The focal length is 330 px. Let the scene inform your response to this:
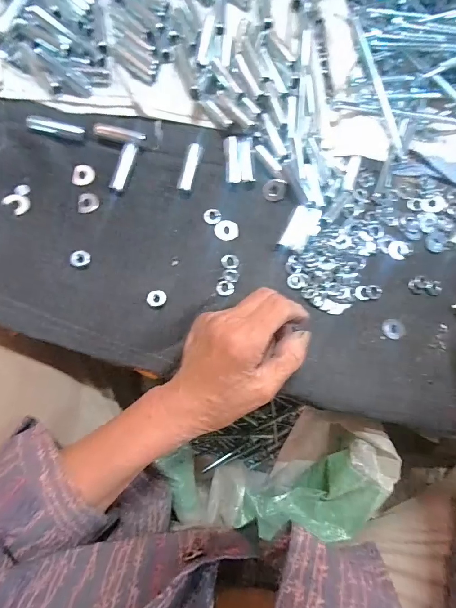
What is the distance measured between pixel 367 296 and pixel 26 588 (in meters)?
0.31

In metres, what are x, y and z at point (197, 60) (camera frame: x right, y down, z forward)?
(-0.029, -0.229, 0.312)

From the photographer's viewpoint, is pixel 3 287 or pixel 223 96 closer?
pixel 3 287

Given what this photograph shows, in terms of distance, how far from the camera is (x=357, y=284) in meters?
0.31

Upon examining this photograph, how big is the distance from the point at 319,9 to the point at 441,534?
547 mm

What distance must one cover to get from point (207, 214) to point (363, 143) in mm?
164

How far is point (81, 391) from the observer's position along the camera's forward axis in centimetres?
33.9

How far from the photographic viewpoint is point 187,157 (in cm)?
29.7

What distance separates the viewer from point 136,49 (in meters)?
0.31

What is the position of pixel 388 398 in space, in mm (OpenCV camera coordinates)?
(143, 84, 296)

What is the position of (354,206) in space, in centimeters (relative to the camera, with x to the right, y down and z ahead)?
(12.1, -9.4, 32.0)

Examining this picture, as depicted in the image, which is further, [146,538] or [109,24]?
[109,24]

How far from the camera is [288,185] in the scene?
305 millimetres

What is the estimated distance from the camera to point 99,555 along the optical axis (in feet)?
0.70

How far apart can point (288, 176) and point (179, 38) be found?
170mm

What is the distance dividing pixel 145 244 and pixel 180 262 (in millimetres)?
35

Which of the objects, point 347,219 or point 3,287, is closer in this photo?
point 3,287

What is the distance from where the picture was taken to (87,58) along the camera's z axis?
0.30 m

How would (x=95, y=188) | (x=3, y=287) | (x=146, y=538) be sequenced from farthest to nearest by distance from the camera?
(x=95, y=188) → (x=3, y=287) → (x=146, y=538)

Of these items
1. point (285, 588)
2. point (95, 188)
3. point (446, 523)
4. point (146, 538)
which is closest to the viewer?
point (285, 588)

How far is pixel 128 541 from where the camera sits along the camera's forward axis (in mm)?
227

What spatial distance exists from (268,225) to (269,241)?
0.02 metres

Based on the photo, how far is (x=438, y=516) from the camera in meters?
0.36
